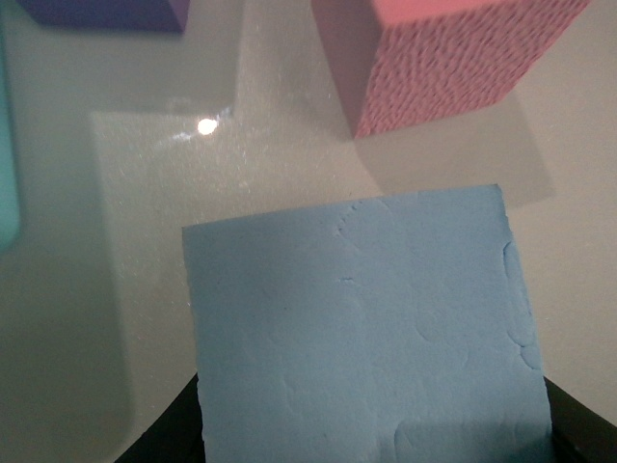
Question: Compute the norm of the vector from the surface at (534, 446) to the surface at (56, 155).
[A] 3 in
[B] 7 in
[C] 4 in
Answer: B

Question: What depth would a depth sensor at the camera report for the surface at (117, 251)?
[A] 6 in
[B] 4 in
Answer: A

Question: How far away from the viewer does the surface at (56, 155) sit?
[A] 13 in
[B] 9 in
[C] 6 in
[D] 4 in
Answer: C

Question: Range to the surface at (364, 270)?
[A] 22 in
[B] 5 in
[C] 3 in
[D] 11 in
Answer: C

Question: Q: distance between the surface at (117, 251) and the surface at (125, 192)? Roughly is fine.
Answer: 1 in

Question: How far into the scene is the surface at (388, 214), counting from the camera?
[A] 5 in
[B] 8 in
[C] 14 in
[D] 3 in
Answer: D

